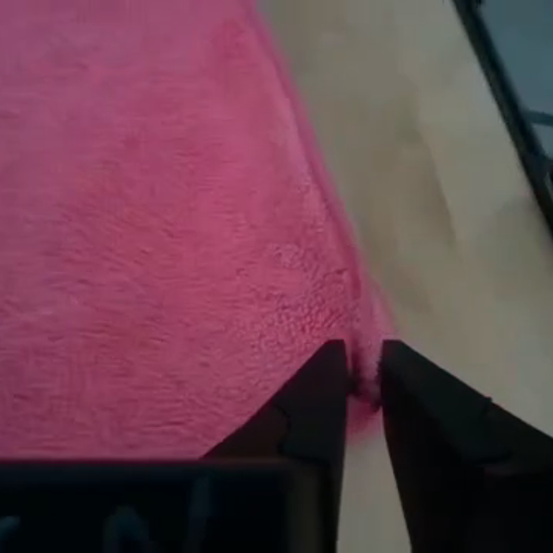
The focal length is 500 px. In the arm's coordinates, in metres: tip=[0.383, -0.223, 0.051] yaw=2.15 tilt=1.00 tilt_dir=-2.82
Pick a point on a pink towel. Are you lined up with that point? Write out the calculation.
Pink towel: at (97, 275)
Going straight down, the gripper lands at: (298, 434)
Error right in the picture ~ -0.066 m
Error up in the picture ~ 0.037 m
Picture right, in the arm's axes = (cos(yaw), sin(yaw)) = (cos(2.15), sin(2.15)) = (-0.547, 0.837)
Picture up, in the arm's axes = (-sin(yaw), cos(yaw)) = (-0.837, -0.547)
Move = error right * picture right + error up * picture up = -0.066 * (-0.547, 0.837) + 0.037 * (-0.837, -0.547) = (0.005, -0.075) m
Goal = tip + move = (0.383, -0.223) + (0.005, -0.075) = (0.388, -0.298) m
Distance to move = sqrt(0.005**2 + (-0.075)**2) = 0.075 m
Lined up (within 0.02 m)? 0.075 >= 0.02, so no
